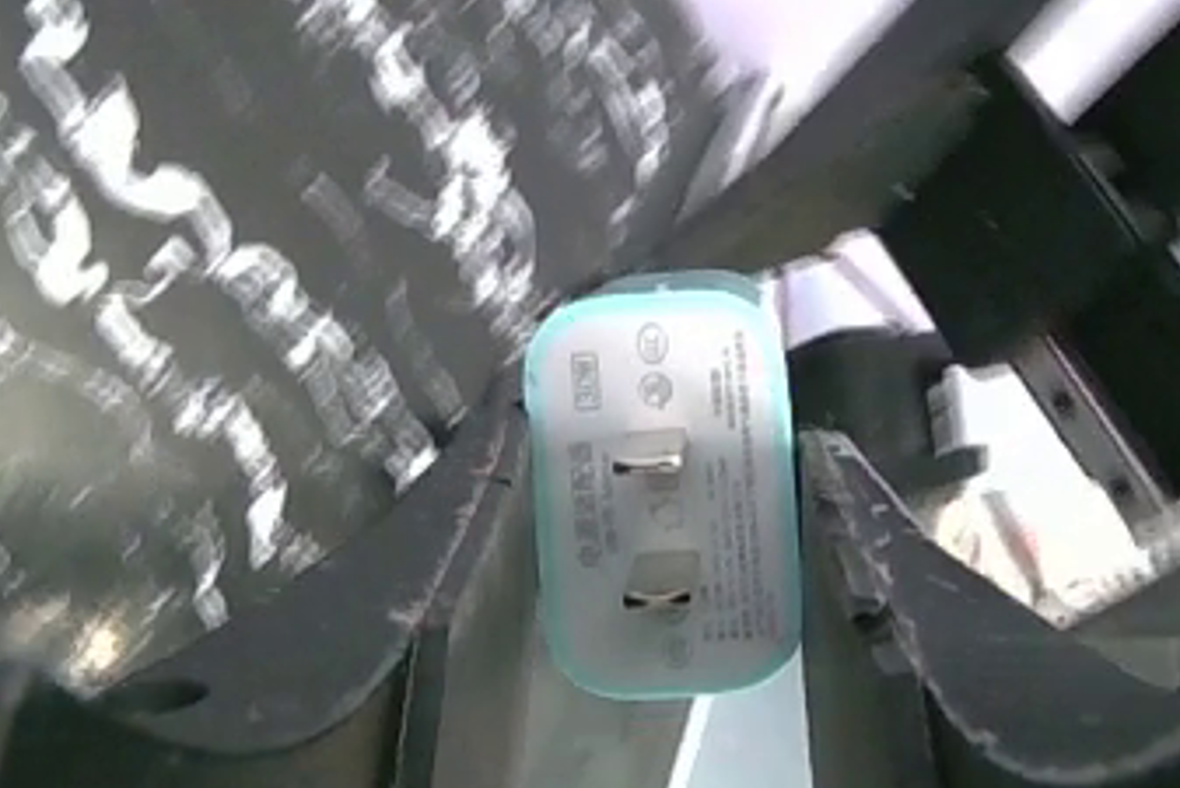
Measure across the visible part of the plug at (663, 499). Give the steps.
Real span: about 4.3 cm
Edges: (649, 276), (676, 699)
Apparent span = sqrt((676 - 649)^2 + (699 - 276)^2) = 424 px
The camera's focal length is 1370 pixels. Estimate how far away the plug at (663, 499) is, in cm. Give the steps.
Distance = focal length * real span / apparent span = 1370 * 4.3 / 424 = 13.9 cm
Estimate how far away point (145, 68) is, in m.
0.428
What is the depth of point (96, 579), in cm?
37.4
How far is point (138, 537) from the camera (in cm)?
38.9
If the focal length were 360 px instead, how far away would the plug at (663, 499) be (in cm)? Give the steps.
Distance = focal length * real span / apparent span = 360 * 4.3 / 424 = 3.7 cm
